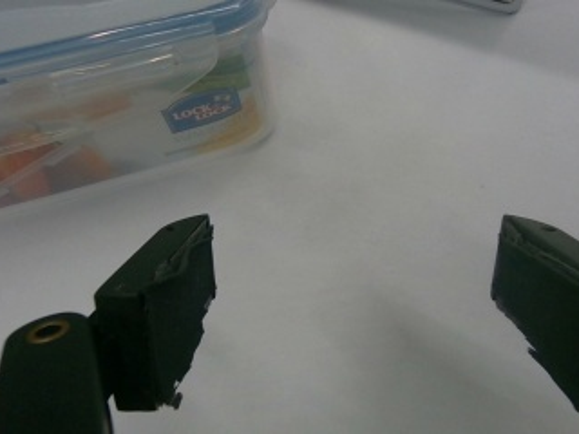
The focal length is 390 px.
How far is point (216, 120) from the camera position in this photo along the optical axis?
17.0 centimetres

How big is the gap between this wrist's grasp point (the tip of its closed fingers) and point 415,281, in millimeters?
47

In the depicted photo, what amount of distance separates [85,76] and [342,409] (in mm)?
138

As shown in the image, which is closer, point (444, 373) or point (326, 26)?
point (444, 373)

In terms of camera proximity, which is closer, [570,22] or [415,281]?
[415,281]

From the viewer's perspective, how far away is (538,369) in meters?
0.12

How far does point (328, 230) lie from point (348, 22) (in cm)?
13.8

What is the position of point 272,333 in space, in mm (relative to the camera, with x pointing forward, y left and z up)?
(141, 6, -42)

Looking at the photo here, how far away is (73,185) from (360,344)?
0.458 ft

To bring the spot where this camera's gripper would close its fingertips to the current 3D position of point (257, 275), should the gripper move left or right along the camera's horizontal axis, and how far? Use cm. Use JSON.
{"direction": "left", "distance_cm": 2.9}

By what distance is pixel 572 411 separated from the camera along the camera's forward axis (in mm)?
116

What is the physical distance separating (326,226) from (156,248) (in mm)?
89

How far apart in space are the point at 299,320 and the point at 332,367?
0.79 inches

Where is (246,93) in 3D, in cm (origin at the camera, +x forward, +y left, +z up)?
(16.4, 1.7, 5.1)

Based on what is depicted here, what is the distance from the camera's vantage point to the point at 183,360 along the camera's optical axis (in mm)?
78

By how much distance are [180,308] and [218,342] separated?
7.0cm

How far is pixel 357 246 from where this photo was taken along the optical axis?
0.15 m

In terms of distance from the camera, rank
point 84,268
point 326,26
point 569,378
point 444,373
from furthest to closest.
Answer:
point 326,26, point 84,268, point 444,373, point 569,378

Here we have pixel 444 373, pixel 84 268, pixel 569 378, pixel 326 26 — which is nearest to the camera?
pixel 569 378

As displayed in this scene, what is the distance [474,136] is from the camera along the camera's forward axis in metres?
0.17

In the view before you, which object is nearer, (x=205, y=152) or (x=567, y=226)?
(x=567, y=226)

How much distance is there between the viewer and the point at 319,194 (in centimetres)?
16.8

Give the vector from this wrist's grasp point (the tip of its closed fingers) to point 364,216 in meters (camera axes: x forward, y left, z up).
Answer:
(0.049, -0.013, 0.007)

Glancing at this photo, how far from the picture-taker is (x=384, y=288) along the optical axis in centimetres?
14.4

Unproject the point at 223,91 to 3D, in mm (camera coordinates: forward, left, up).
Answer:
(159, 26, 50)

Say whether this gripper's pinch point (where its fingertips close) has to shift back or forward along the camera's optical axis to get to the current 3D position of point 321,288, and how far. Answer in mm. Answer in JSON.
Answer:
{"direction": "forward", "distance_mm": 36}

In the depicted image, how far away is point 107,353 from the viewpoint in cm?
6.8
